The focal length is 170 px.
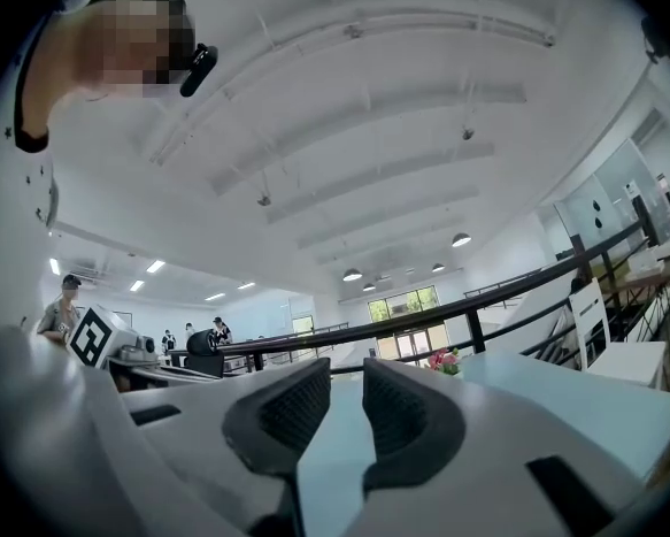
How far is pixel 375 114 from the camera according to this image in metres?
1.936

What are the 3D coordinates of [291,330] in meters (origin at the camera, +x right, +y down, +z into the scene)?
(-1.504, 2.110, 5.680)

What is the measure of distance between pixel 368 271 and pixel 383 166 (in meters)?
4.134

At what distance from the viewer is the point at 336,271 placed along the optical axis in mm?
6667

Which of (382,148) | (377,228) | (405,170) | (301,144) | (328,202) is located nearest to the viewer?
(301,144)

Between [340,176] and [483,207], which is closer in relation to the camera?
[340,176]

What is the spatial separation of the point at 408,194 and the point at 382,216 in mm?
915

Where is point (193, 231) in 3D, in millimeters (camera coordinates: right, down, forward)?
(-2351, -611, 2445)

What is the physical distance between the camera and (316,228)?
15.208 feet

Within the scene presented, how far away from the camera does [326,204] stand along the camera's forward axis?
3.834 m

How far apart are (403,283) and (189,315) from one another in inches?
320.63

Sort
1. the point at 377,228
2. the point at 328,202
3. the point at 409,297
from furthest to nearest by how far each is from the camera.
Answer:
the point at 409,297
the point at 377,228
the point at 328,202

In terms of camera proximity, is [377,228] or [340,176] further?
[377,228]

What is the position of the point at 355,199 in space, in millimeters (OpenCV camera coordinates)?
(468, -1608, 3864)

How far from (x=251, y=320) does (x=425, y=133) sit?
734.5cm

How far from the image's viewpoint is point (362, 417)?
0.432 m

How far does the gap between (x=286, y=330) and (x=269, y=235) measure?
10.817 ft

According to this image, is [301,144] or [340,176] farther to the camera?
[340,176]

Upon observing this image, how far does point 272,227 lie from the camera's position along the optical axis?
411.6 centimetres

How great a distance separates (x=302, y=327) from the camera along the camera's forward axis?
5.770 metres

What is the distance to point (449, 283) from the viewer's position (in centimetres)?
556.0

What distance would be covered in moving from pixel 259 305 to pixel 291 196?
14.599ft

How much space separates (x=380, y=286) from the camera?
6480mm
